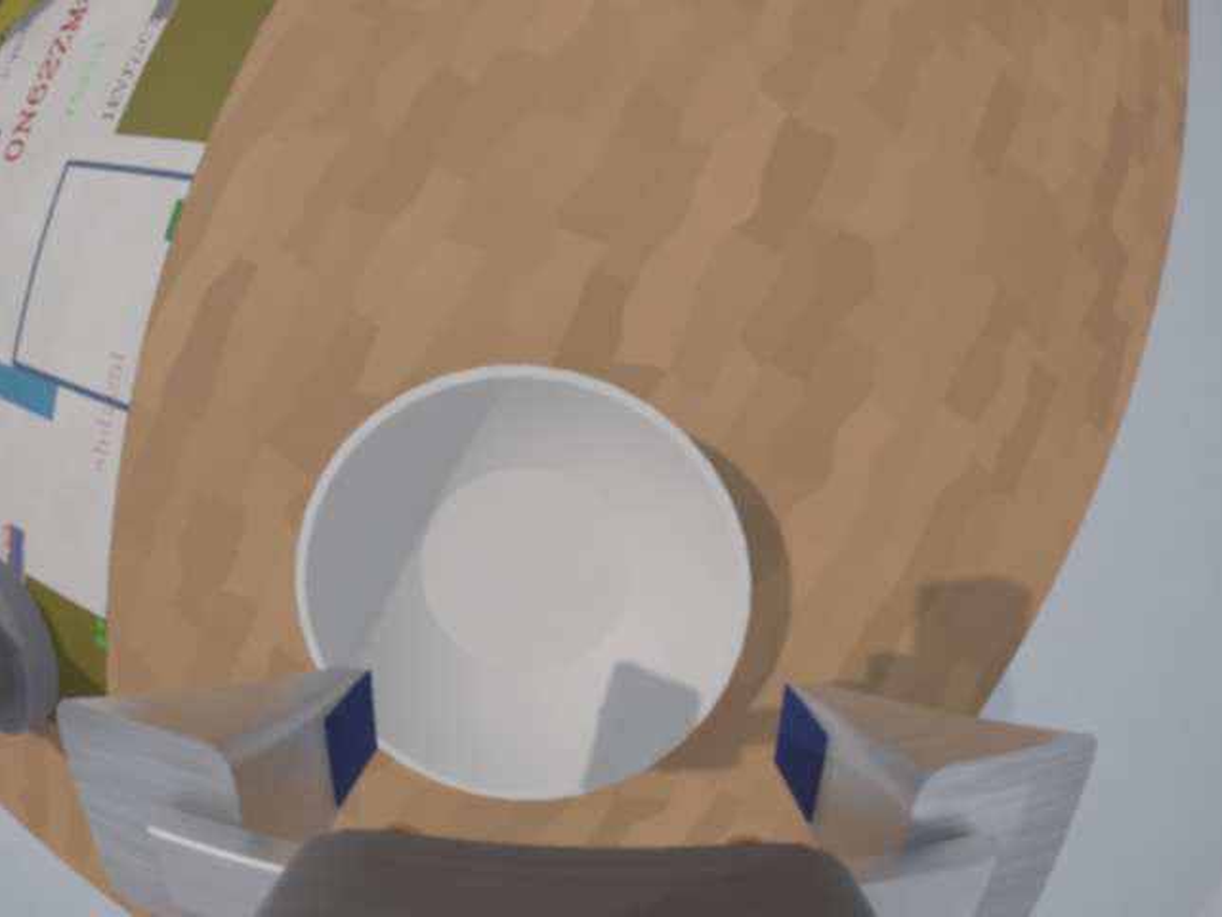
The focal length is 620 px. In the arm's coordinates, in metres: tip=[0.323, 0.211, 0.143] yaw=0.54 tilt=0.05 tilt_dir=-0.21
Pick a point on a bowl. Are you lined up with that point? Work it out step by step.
Bowl: pixel (526, 579)
Where the gripper would land: (571, 586)
Gap right in the picture ≈ -0.015 m
Gap up in the picture ≈ 0.002 m
Picture right, in the arm's axes = (cos(yaw), sin(yaw)) = (cos(0.54), sin(0.54)) = (0.858, 0.514)
Picture up, in the arm's axes = (-sin(yaw), cos(yaw)) = (-0.514, 0.858)
Move = gap right * picture right + gap up * picture up = -0.015 * (0.858, 0.514) + 0.002 * (-0.514, 0.858) = (-0.014, -0.006) m
New position = tip + move = (0.323, 0.211) + (-0.014, -0.006) = (0.309, 0.205) m
Distance to move = sqrt((-0.014)^2 + (-0.006)^2) = 0.015 m
Lined up (within 0.02 m)? 0.015 < 0.02, so yes
